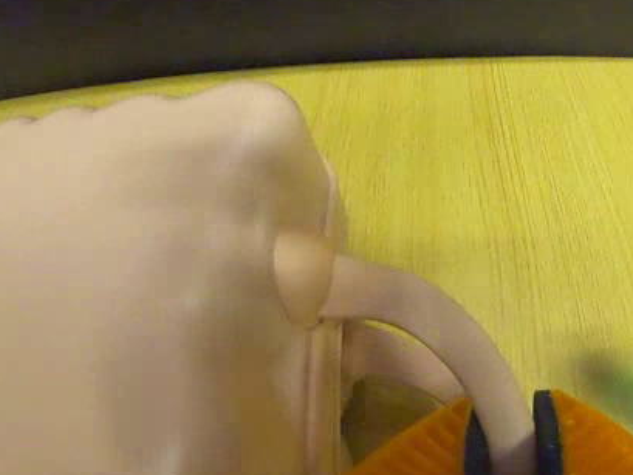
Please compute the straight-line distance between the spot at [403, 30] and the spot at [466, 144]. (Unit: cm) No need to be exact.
11 cm

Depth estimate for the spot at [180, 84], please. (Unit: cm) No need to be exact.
38 cm

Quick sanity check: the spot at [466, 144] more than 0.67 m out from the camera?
nope

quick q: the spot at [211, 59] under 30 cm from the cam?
nope

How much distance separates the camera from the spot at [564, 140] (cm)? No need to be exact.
28 cm

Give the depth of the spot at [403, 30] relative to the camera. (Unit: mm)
317 mm

